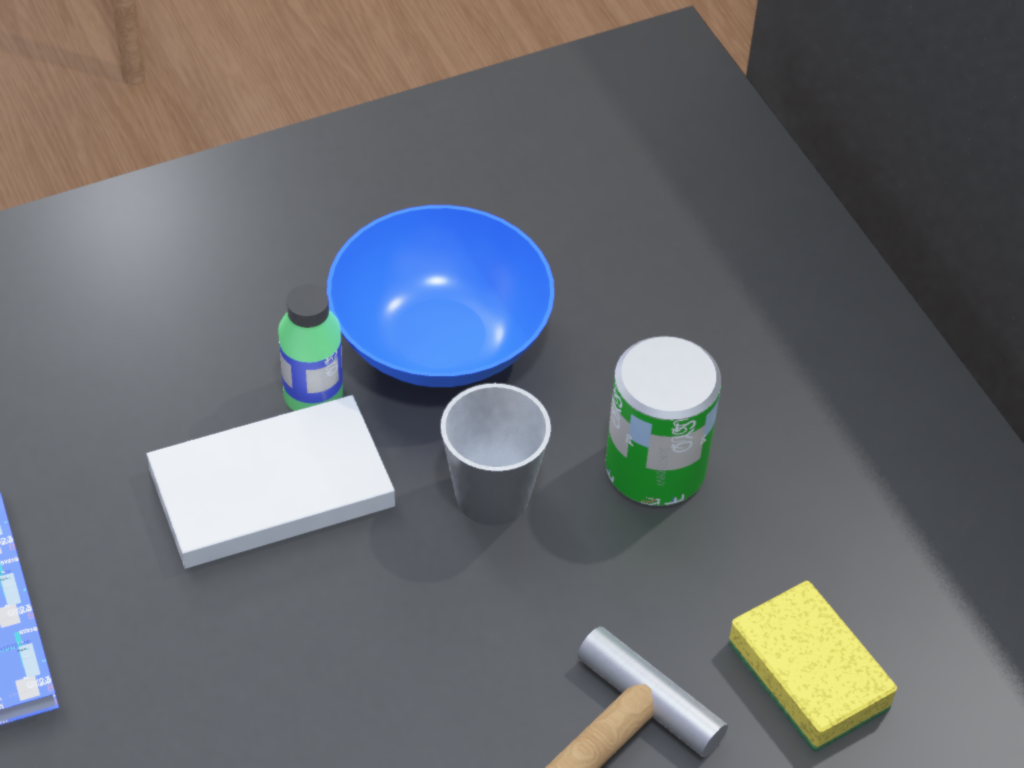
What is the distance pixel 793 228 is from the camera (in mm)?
1755

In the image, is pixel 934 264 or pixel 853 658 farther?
pixel 934 264

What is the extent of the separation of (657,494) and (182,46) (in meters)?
1.378

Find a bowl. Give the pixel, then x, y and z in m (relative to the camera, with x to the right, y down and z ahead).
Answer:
(440, 294), at (-0.055, -0.069, 1.693)

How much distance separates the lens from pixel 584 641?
1478 mm

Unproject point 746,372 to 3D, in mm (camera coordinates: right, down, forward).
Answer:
(178, -9, 1660)

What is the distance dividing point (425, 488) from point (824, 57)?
1.890ft

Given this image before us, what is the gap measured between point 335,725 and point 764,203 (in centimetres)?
58.5

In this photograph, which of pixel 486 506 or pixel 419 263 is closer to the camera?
pixel 486 506

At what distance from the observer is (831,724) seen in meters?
1.438

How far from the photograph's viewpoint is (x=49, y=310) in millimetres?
1677

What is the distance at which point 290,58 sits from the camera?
107.49 inches

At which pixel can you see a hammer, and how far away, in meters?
[636, 706], 1.446 meters

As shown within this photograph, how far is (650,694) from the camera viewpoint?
4.767ft

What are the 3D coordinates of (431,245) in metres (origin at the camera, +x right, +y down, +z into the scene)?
(-0.062, -0.107, 1.693)

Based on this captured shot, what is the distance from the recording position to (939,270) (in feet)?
5.972

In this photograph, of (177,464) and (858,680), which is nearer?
(858,680)

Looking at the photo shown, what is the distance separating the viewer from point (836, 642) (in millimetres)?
1477

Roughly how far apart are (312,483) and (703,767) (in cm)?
34.3
